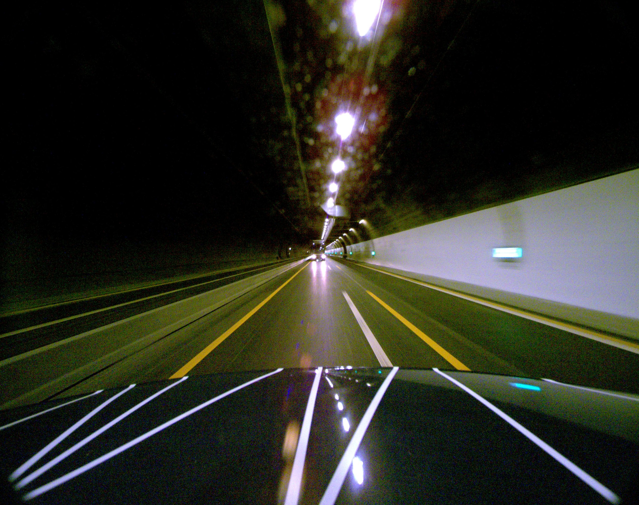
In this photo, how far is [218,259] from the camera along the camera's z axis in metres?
22.4

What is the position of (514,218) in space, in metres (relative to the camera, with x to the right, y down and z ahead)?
(6.32, -1.19, 7.30)

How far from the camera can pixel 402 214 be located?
15.4 m

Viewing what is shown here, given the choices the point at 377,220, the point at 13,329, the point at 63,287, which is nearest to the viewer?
the point at 13,329

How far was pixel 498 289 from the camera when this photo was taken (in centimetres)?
796

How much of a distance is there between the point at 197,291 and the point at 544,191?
1300cm

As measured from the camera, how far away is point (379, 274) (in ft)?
49.3

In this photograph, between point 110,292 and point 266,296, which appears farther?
point 110,292

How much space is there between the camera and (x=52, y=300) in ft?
27.5

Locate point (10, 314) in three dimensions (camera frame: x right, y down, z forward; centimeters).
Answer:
(-907, 175, 657)

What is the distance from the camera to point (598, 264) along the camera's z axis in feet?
17.1

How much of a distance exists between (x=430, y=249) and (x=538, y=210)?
6952mm

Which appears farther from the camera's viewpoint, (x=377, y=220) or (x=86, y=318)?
(x=377, y=220)

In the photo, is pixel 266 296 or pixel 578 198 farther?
pixel 266 296

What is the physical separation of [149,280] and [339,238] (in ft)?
163

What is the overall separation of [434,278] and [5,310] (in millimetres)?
16152

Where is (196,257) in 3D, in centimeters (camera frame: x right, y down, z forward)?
(-1028, 16, 1855)

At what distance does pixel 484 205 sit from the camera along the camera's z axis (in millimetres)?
8317

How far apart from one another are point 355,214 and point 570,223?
20942 millimetres

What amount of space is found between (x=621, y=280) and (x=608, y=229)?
1.13m

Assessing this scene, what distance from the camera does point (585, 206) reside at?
534 cm

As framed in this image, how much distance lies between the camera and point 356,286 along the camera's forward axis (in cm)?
1035

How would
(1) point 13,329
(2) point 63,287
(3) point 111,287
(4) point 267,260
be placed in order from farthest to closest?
1. (4) point 267,260
2. (3) point 111,287
3. (2) point 63,287
4. (1) point 13,329
